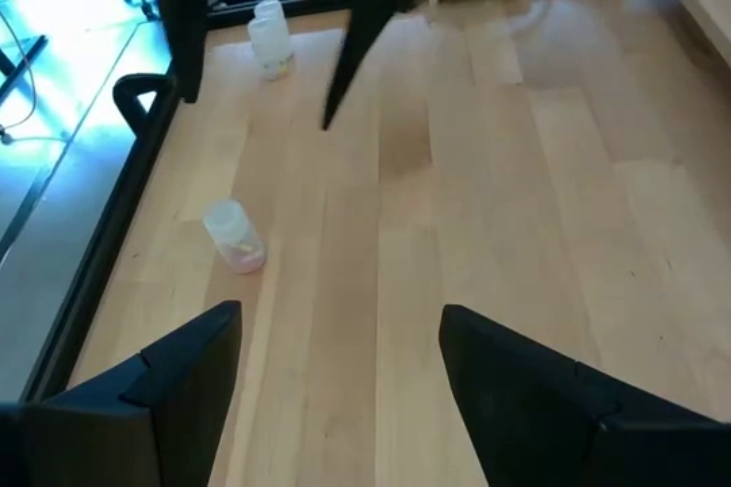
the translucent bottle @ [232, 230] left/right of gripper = left
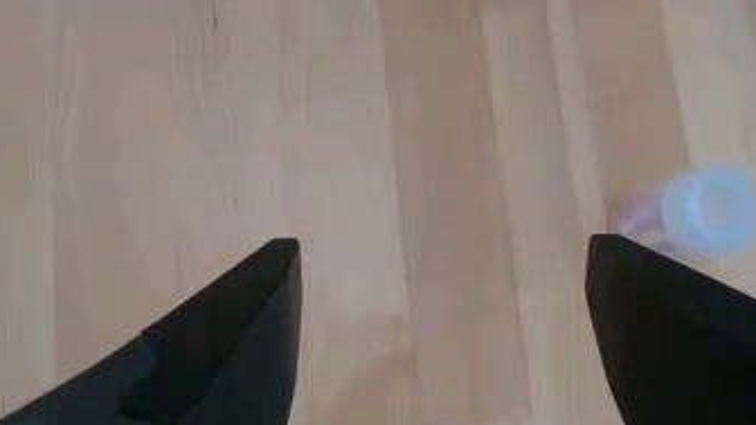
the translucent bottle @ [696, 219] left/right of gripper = right
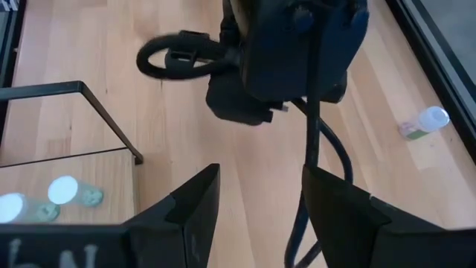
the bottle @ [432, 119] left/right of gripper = right
